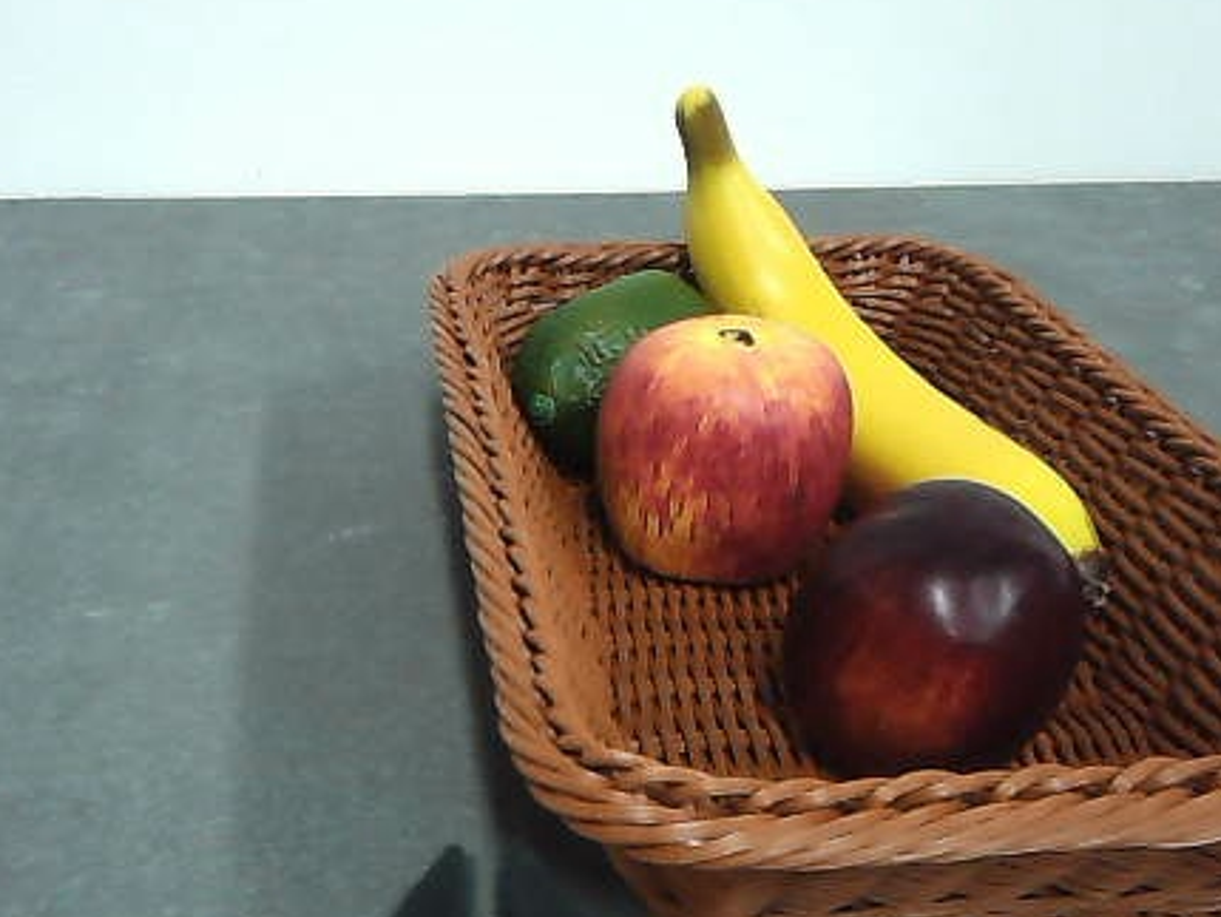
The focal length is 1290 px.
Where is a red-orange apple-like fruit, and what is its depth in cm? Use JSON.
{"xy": [728, 407], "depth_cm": 32.9}
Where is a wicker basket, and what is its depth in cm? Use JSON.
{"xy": [1199, 767], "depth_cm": 22.5}
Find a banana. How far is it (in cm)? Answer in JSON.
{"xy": [915, 435], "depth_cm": 36.1}
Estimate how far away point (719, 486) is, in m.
0.333
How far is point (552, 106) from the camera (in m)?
0.697
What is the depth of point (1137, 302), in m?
0.596
